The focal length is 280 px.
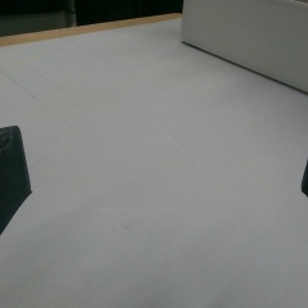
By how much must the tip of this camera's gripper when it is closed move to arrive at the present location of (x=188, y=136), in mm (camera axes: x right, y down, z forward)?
(27, -11, 148)

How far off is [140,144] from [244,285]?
13.4 cm

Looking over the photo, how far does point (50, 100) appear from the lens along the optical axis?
28.0cm

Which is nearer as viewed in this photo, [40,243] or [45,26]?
[40,243]

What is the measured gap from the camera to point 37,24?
170.3 cm

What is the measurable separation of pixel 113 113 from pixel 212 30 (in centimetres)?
22.9

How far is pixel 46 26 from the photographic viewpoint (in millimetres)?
1742

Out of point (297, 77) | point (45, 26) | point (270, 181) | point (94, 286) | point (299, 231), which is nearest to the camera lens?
point (94, 286)

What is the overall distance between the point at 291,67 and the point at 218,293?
11.93 inches

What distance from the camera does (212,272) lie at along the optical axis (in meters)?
0.154

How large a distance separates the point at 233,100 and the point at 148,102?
0.099 metres

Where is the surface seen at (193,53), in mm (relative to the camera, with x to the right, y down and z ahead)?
(61, -157, 433)

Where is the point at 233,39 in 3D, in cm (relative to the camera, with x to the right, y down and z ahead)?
(10.9, -16.0, 38.6)

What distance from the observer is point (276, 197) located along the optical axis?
8.14 inches

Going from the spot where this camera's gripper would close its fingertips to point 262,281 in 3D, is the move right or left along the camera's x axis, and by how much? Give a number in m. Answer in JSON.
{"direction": "right", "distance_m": 0.056}

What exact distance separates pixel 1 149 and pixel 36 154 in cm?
15.0

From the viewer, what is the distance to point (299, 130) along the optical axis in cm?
28.5

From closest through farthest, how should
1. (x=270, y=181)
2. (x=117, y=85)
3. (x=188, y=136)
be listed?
(x=270, y=181) < (x=188, y=136) < (x=117, y=85)

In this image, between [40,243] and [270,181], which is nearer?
[40,243]

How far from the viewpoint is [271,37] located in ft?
1.141

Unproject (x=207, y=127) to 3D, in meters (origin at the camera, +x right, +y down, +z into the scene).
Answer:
(0.052, -0.026, 0.271)

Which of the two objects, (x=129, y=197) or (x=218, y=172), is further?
(x=218, y=172)

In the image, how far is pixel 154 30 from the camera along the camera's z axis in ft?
1.694

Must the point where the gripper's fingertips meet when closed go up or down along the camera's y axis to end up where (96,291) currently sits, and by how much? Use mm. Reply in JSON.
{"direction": "down", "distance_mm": 74}

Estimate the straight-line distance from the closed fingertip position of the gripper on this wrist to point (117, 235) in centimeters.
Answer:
8.4

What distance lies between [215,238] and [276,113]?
0.632ft

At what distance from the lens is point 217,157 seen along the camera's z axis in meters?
0.237
